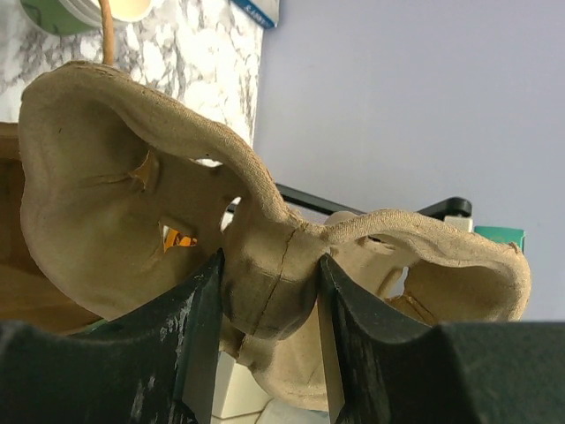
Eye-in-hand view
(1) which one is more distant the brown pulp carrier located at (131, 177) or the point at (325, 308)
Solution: The brown pulp carrier located at (131, 177).
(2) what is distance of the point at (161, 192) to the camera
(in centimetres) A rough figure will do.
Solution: About 16 centimetres.
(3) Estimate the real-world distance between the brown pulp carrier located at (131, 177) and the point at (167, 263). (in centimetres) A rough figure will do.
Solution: About 4 centimetres.
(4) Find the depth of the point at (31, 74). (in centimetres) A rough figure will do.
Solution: About 39 centimetres.
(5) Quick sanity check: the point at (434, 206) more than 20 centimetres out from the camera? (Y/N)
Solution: Y.
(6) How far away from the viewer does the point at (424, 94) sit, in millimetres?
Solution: About 562 millimetres.
